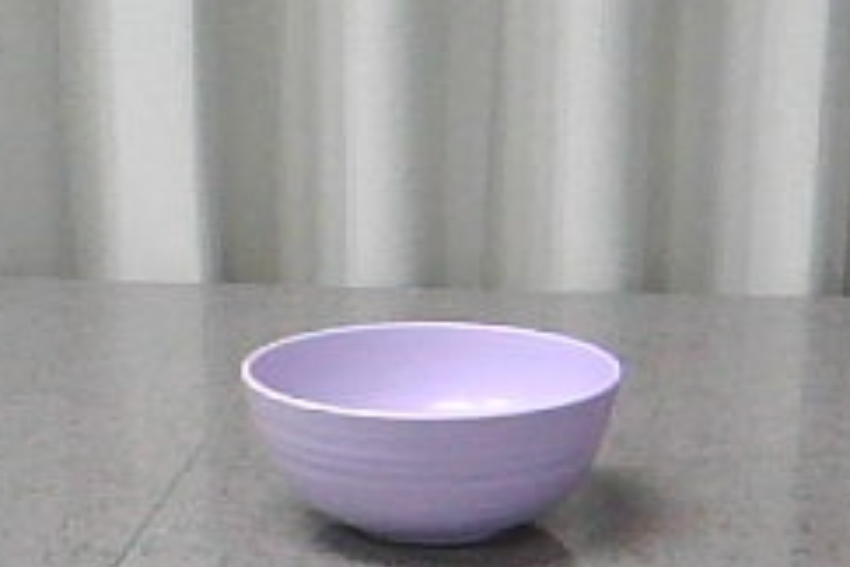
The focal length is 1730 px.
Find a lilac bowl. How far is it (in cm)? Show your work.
Pixel: (418, 432)
Opposite edges: (260, 434), (603, 434)
Span in the image = 603 - 260 = 343 px
Actual span ≈ 11.4 cm
Distance from the camera = focal length * actual span / span in the image = 1730 * 11.4 / 343 = 57.5 cm
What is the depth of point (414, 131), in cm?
101.0
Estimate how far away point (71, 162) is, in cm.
105.5
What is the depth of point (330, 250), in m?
1.043
